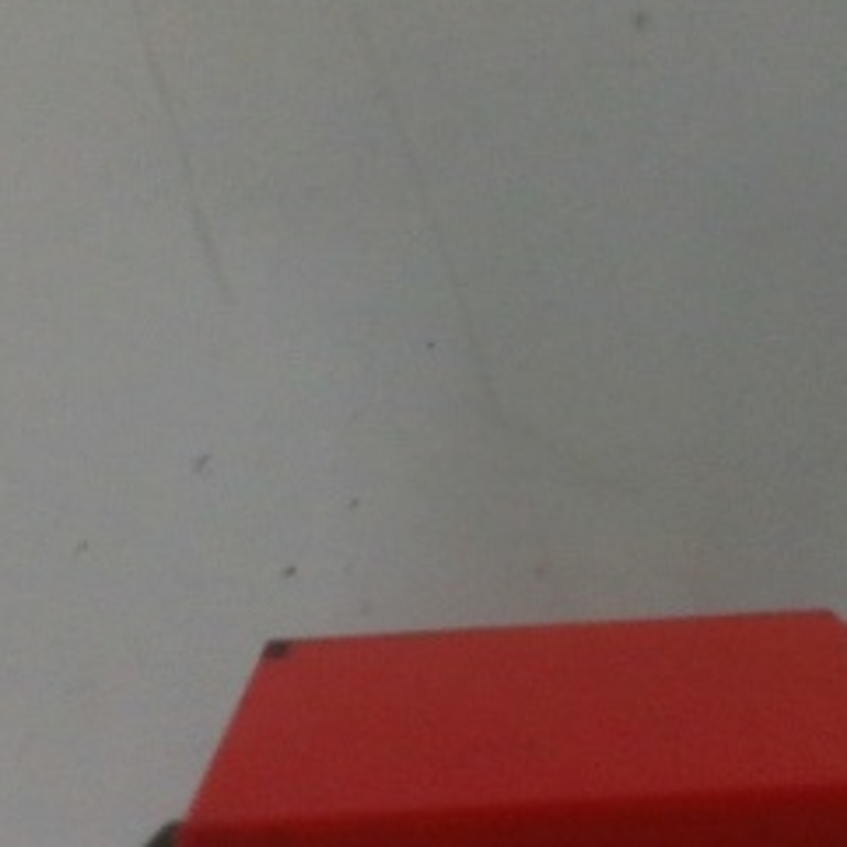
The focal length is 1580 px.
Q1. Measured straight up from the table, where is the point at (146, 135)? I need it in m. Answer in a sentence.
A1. It's 0.000 m up.

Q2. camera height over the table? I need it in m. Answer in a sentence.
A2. The camera is at 0.183 m.

